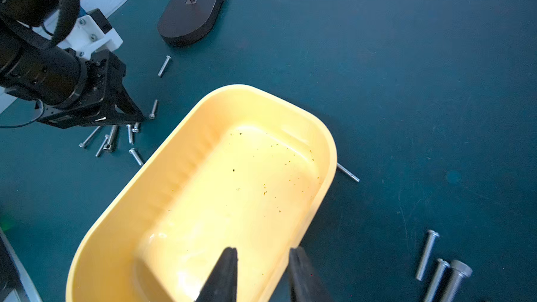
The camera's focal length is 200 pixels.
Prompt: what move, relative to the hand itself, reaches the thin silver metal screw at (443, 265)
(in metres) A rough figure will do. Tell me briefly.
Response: You'd move 0.17 metres right, 0.08 metres down and 0.05 metres forward.

